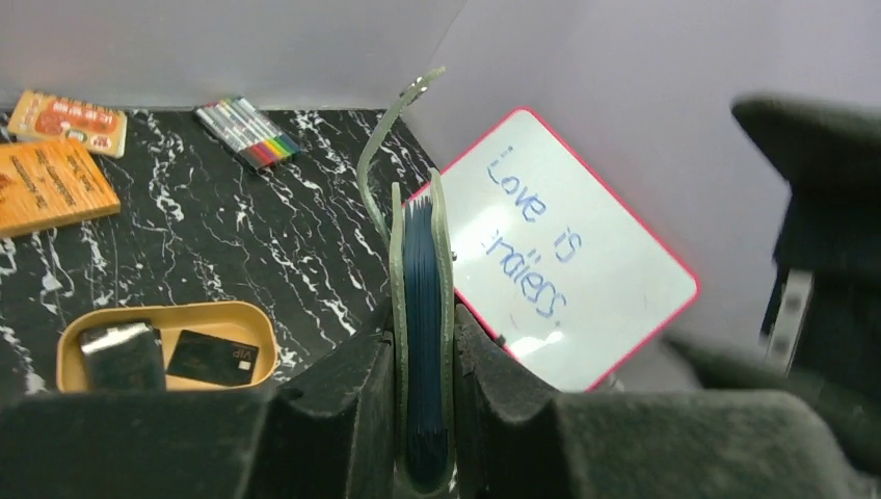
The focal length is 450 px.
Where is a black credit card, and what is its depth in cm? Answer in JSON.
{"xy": [213, 357], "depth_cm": 49.2}
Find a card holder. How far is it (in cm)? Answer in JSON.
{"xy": [420, 260], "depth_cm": 11.1}
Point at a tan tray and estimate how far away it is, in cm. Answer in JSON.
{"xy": [244, 317], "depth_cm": 52.0}
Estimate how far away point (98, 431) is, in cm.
3.1
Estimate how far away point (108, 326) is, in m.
0.436
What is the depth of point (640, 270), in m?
0.703
